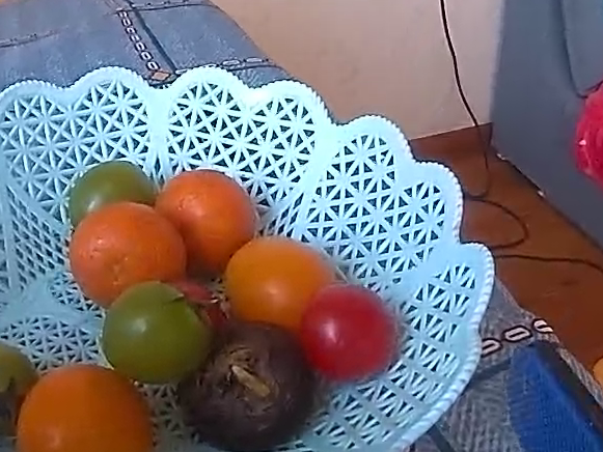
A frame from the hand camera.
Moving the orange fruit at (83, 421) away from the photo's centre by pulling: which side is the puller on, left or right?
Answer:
left
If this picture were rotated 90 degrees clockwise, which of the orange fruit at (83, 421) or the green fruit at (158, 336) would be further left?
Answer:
the orange fruit
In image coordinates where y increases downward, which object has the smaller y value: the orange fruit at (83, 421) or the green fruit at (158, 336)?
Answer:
the green fruit
